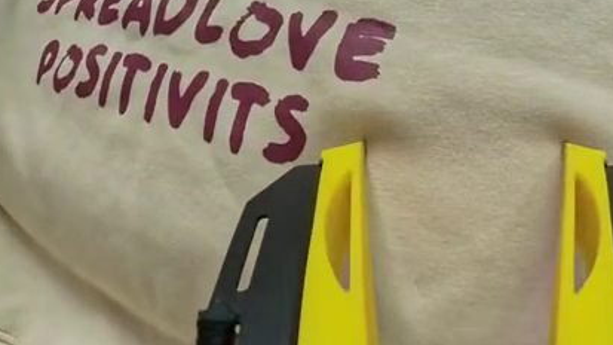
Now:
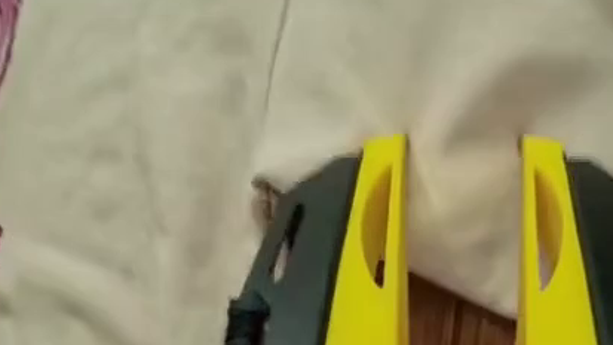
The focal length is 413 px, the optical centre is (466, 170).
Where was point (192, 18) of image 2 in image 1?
out of view
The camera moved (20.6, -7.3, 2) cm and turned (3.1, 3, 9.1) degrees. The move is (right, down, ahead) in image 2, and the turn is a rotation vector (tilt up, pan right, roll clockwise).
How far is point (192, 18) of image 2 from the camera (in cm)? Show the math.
Match in image 1: out of view, so can't triangulate
Estimated depth ≈ 15.1 cm
